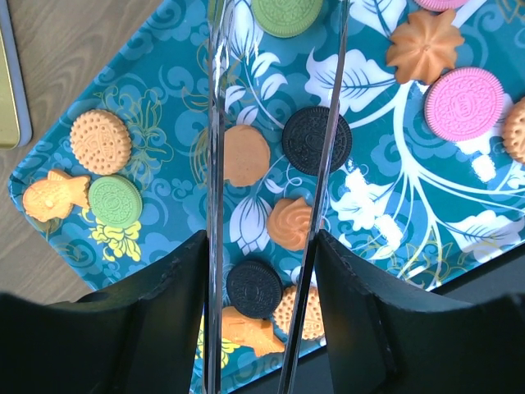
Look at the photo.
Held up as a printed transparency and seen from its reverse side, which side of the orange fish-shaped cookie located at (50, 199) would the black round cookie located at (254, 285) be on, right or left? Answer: Left
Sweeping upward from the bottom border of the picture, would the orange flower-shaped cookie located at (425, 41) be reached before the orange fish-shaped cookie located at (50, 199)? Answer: No
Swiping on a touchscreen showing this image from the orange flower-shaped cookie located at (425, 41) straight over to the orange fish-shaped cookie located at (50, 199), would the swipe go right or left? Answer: Left
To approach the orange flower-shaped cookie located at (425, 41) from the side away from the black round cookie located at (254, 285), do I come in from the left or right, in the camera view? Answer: Right
